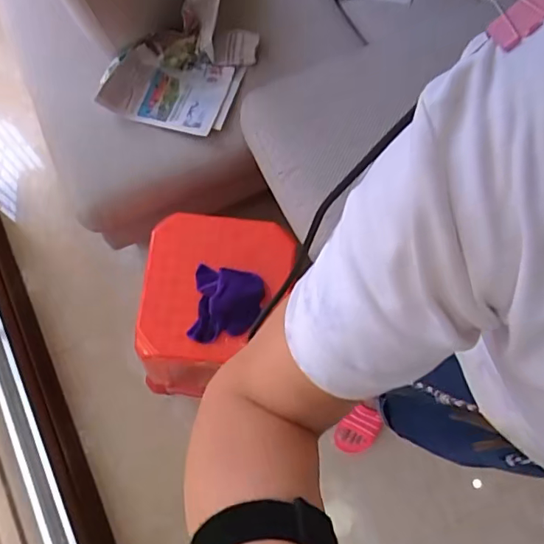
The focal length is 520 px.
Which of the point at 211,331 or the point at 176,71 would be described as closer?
the point at 211,331

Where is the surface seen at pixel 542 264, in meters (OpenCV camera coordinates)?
(0.110, -0.003, 0.215)

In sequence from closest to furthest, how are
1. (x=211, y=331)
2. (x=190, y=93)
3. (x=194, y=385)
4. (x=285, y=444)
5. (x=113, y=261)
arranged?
(x=285, y=444) < (x=211, y=331) < (x=190, y=93) < (x=194, y=385) < (x=113, y=261)

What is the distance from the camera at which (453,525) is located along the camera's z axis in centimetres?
123.2

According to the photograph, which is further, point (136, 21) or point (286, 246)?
point (136, 21)

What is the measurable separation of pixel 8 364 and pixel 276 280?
702 millimetres

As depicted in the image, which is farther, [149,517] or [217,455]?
[149,517]

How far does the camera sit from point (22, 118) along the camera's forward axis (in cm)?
147.8

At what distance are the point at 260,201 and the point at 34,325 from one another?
0.672 meters

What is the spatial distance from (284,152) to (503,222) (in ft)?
2.479

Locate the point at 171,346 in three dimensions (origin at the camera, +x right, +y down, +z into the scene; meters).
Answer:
(-0.175, 0.127, 0.893)

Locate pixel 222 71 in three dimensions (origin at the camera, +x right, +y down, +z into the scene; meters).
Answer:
(-0.102, -0.415, 1.049)

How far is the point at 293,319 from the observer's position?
1.012 feet

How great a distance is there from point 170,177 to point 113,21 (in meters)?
0.322

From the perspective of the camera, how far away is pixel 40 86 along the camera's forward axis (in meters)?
1.025

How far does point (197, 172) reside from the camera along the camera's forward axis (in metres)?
1.080

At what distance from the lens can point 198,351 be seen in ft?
2.945

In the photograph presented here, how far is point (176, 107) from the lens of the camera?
3.428ft

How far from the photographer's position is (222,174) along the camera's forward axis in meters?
1.121

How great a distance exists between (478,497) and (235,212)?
2.932 ft

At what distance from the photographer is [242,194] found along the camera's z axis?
1.230 meters

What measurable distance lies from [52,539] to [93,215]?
67.1cm

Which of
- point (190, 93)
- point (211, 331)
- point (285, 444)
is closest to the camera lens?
point (285, 444)
